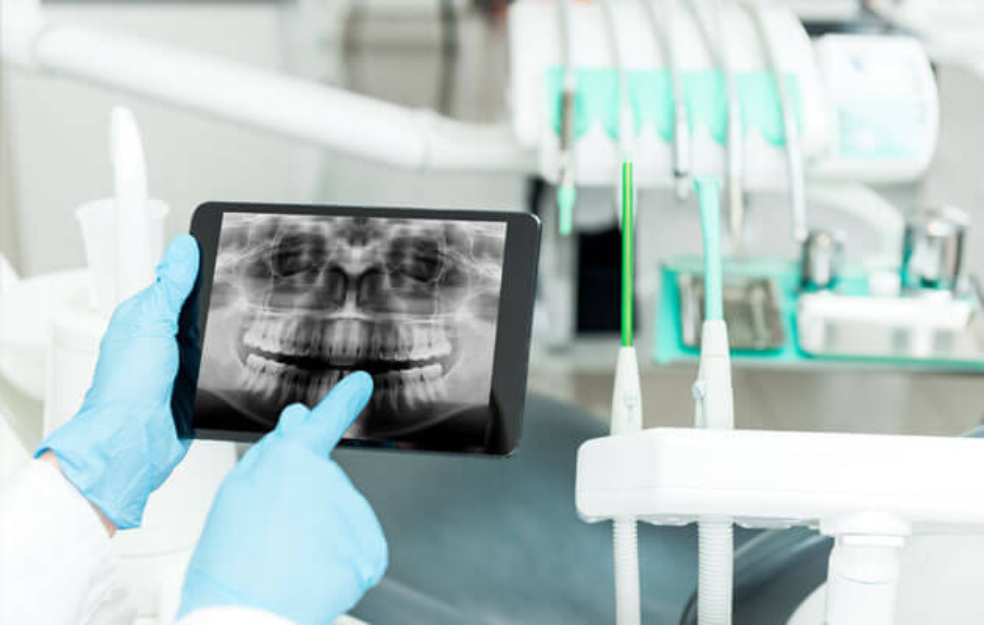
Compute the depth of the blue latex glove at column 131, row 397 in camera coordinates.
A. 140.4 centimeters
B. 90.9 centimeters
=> B. 90.9 centimeters
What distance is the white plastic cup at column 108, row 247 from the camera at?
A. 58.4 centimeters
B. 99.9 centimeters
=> B. 99.9 centimeters
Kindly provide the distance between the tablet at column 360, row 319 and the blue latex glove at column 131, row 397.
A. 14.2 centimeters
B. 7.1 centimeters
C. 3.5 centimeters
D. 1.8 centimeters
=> A. 14.2 centimeters
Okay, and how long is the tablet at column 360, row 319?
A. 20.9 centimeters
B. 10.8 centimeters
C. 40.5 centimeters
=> A. 20.9 centimeters
